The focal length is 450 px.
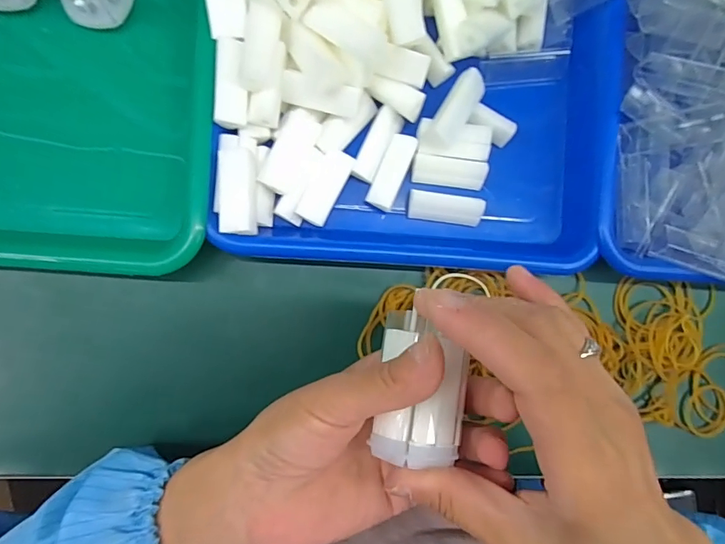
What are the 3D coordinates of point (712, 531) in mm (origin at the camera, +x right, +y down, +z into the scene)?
(187, 139, 236)

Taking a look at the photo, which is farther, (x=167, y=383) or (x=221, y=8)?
(x=167, y=383)

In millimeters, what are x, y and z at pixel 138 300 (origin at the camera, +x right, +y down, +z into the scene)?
(-276, 35, 573)

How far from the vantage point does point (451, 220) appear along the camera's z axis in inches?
11.28

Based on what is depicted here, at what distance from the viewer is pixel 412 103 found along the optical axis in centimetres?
27.0

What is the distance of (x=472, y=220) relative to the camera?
0.933 ft

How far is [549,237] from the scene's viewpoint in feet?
0.967

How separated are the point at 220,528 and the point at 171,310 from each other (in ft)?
1.474

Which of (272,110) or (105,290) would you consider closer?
(272,110)

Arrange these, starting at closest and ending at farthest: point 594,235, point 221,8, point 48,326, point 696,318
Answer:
point 221,8
point 594,235
point 696,318
point 48,326

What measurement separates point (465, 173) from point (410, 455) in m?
0.174

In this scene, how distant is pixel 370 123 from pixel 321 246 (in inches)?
3.22

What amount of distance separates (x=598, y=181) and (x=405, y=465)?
209mm

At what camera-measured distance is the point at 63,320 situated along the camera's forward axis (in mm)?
529

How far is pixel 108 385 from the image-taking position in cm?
56.8

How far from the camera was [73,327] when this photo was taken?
1.762 ft

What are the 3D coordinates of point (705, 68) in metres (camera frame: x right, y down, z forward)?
(0.204, -0.121, 0.262)

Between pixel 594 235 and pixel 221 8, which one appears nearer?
pixel 221 8

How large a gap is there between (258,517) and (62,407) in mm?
463

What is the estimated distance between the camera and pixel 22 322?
49.8 centimetres

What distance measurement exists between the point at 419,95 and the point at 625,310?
0.642 feet

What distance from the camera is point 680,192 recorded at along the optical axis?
26.5 cm

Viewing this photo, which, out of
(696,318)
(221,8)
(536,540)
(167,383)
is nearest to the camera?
(536,540)
